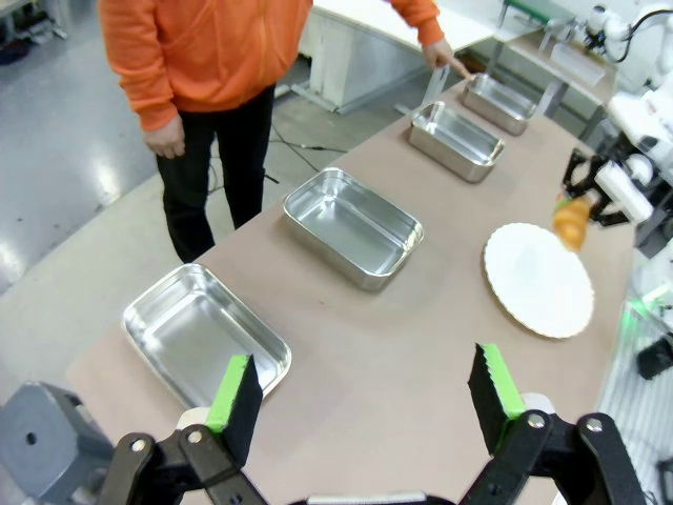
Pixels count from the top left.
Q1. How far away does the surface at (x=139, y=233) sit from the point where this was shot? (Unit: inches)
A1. 60.8

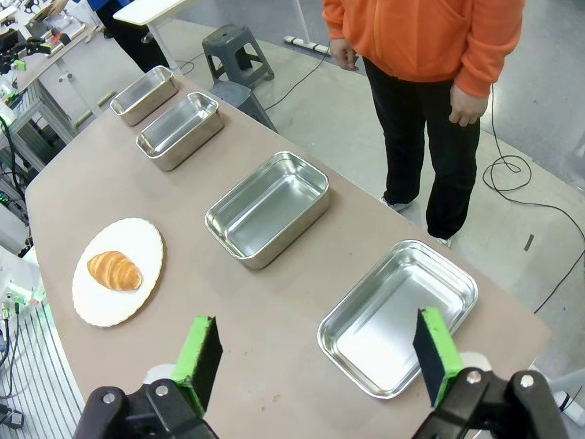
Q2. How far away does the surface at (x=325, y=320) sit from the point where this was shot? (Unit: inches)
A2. 16.5

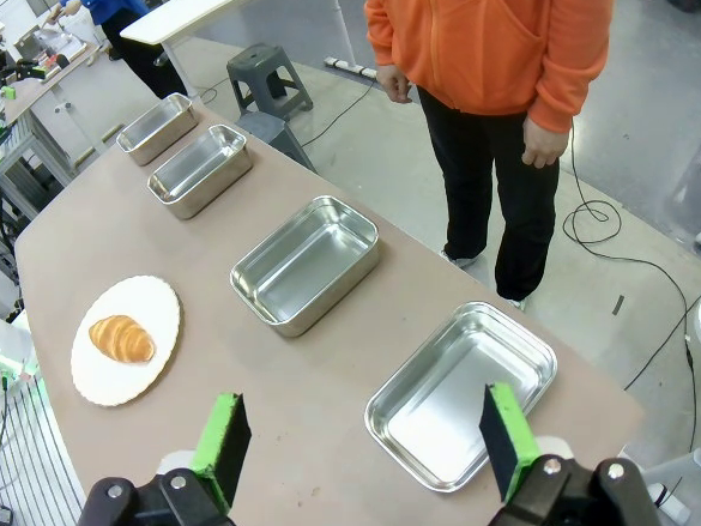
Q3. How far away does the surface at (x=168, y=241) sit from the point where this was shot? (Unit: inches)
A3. 27.9

